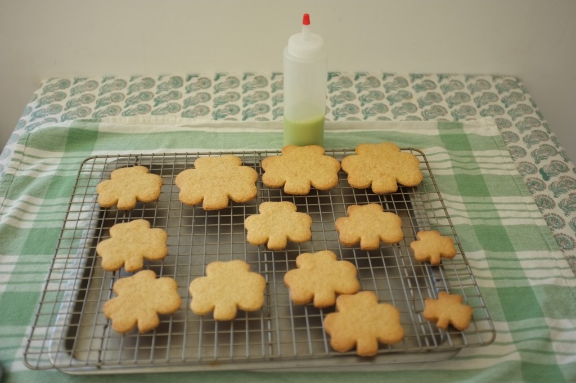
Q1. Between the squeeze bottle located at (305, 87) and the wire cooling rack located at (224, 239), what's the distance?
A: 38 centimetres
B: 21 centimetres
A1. B

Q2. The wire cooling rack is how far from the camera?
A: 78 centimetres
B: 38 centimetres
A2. A

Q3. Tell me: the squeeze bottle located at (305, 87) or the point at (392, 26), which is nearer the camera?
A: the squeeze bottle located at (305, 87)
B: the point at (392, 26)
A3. A

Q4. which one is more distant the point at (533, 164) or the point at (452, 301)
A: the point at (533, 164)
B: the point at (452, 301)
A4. A

